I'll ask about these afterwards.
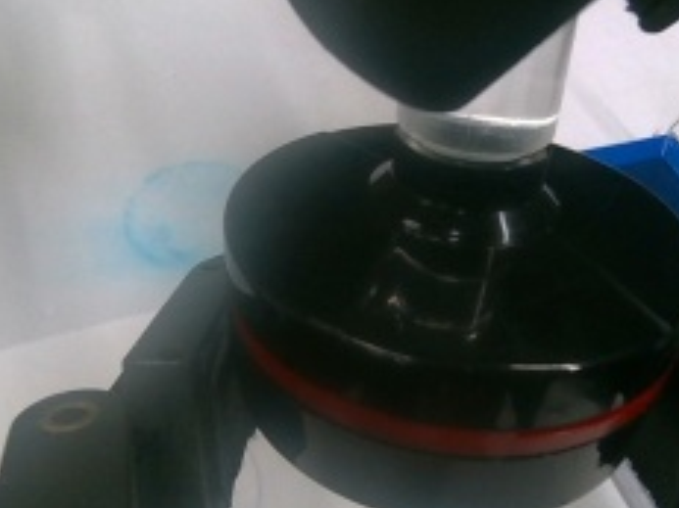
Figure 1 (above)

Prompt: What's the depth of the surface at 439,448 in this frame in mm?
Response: 68

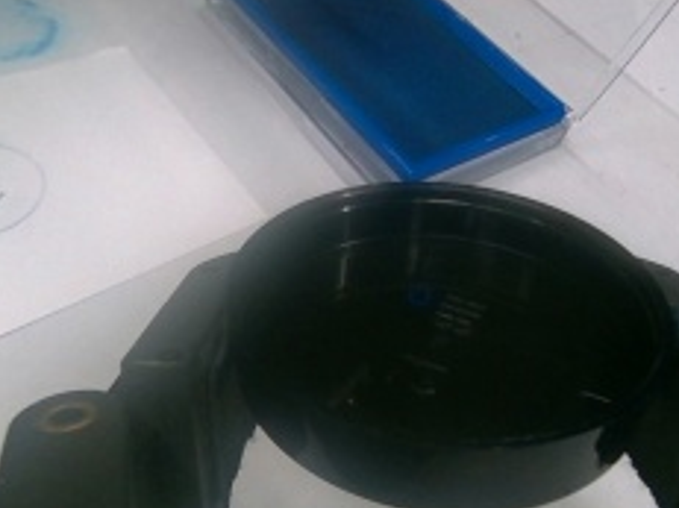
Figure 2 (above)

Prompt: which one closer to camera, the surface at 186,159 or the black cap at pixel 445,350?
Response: black cap at pixel 445,350

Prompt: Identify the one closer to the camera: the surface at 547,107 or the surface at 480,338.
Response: surface at 480,338

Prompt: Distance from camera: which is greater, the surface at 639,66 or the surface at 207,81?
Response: surface at 639,66

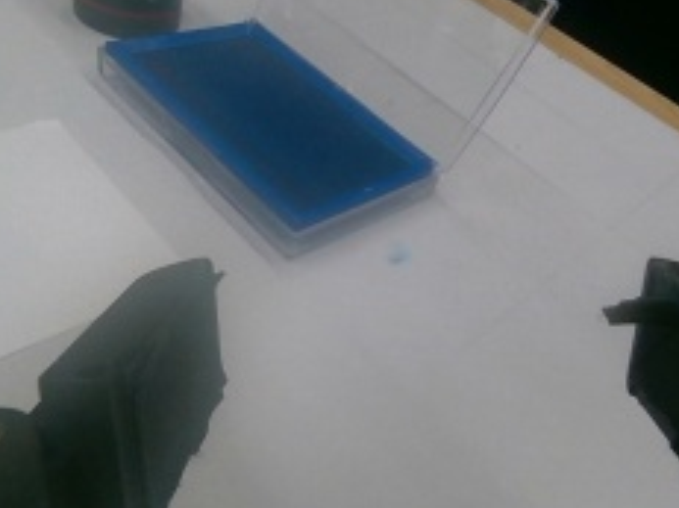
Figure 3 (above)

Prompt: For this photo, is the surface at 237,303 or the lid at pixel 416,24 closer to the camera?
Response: surface at 237,303

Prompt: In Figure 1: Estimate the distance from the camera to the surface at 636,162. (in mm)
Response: 223

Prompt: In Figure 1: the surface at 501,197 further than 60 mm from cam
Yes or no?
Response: Yes.

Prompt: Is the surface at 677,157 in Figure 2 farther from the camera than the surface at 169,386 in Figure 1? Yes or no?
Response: Yes.

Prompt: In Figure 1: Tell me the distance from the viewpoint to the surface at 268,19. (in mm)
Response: 267

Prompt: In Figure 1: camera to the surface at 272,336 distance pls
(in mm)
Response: 74

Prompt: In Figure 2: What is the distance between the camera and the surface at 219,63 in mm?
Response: 256

